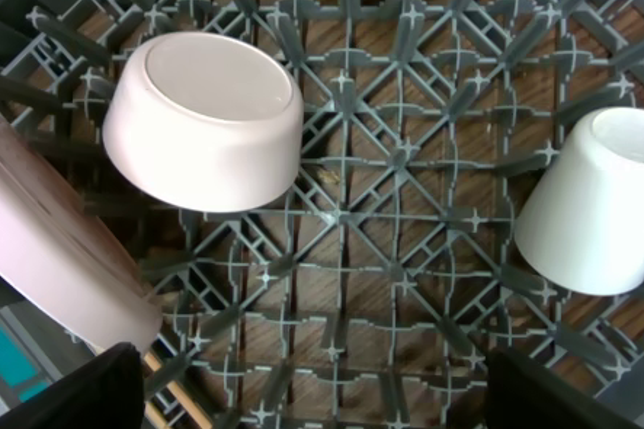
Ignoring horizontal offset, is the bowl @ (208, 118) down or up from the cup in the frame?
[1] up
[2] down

1

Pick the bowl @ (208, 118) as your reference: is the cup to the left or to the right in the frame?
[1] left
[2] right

2

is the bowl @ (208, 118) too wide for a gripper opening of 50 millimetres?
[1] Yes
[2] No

1

